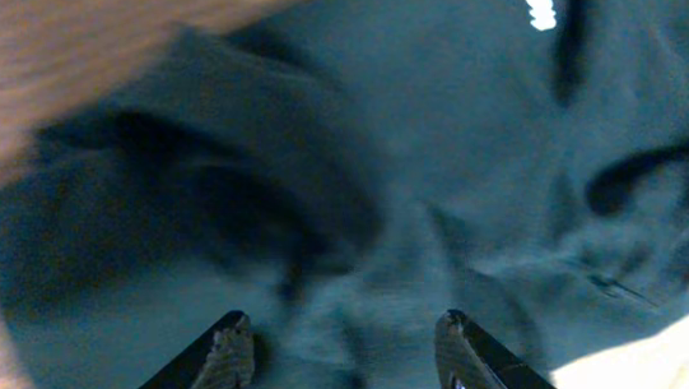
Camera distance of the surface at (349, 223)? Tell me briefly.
Measured from the camera, the surface at (349, 223) is 0.172 m away.
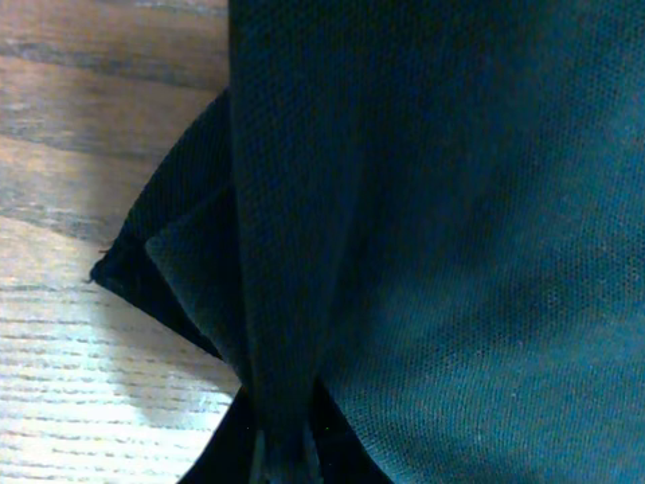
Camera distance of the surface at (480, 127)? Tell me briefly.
Measured from the camera, the surface at (480, 127) is 0.082 m away.
